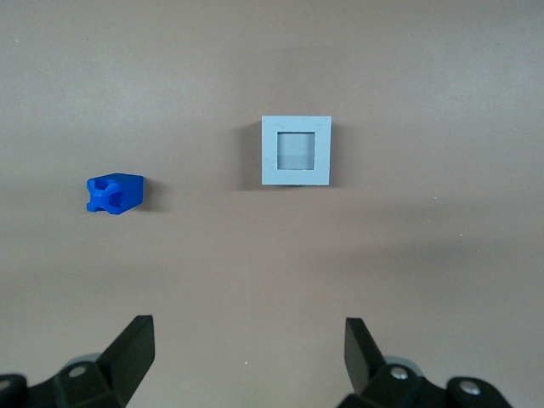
the spot at x=275, y=110 z distance from camera (metres): 0.498
deeper of the spot at x=174, y=59 and the spot at x=138, y=360: spot at x=174, y=59
est. distance the spot at x=87, y=199 to the spot at x=138, y=360 (metres): 0.470
sensor-to-spot at x=456, y=195 distance (metres): 0.525
the spot at x=87, y=199 z-depth (metres): 0.520
distance from camera to the spot at x=37, y=127 (metres): 0.498
the spot at x=246, y=280 camera range (metres): 0.548
